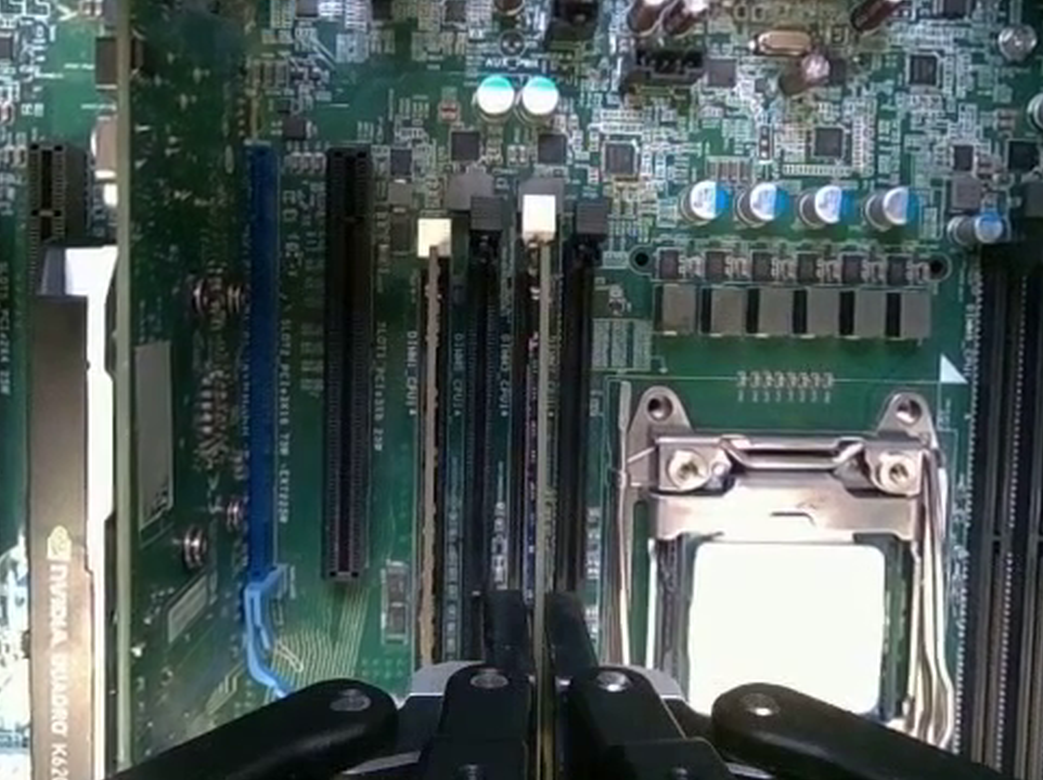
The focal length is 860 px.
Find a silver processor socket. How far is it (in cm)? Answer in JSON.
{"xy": [788, 566], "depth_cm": 18.4}
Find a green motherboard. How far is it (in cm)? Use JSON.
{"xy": [426, 68], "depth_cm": 18.3}
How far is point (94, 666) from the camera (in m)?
0.116
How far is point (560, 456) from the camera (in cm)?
18.5
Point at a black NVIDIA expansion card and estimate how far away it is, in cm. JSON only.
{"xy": [70, 542], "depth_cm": 11.6}
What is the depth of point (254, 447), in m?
0.177
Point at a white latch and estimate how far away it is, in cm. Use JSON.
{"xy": [536, 213], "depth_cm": 16.7}
